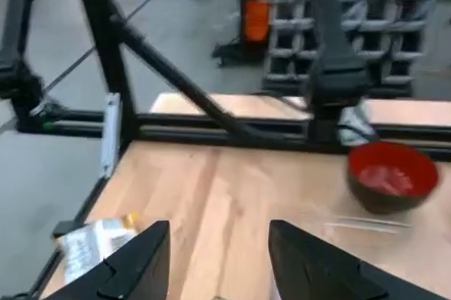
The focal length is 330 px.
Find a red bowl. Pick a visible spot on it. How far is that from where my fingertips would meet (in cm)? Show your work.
Where the fingertips would meet: at (219, 233), depth ≈ 10.9 cm
Red bowl: at (393, 173), depth ≈ 46.8 cm
Ahead = object depth − fingertip depth = 46.8 − 10.9 = 35.9 cm
Right of the fingertips ≈ 28.3 cm
Down from the fingertips ≈ -2.2 cm
Straight-line distance = √(ahead² + right² + down²) = √(35.9² + 28.3² + (-2.2)²) = 45.8 cm
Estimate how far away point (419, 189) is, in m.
0.435
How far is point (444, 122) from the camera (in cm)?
58.5
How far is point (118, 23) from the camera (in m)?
0.506
